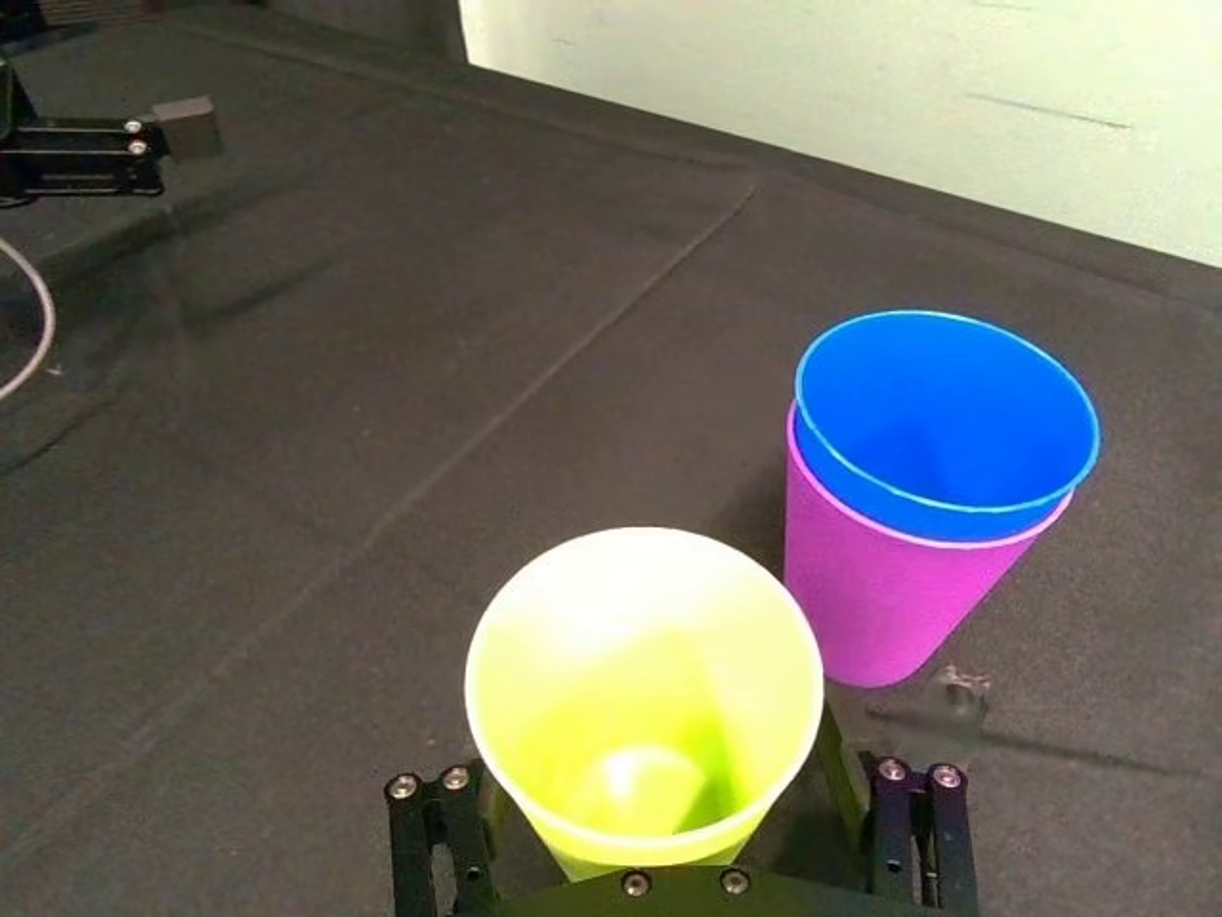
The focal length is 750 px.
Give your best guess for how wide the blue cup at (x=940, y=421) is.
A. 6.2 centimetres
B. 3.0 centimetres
A.
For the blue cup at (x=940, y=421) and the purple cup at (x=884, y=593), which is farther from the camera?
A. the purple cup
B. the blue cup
B.
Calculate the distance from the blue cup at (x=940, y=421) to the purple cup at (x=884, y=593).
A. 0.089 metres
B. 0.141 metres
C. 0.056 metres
C.
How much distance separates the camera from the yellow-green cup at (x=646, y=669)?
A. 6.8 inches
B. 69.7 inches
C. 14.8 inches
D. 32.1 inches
A.
